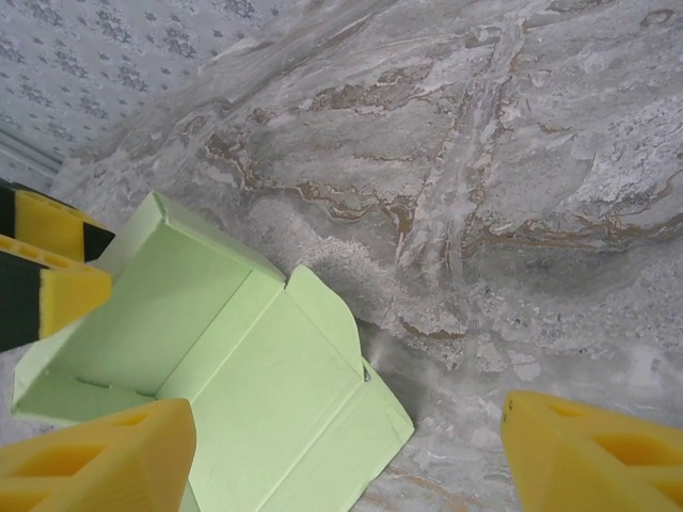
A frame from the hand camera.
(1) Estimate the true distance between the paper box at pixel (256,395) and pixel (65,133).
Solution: 73.1 centimeters.
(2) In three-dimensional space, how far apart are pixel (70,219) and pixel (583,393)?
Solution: 30.8 centimeters.
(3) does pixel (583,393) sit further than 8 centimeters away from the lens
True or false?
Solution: True.
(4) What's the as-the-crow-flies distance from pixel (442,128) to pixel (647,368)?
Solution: 18.6 centimeters.
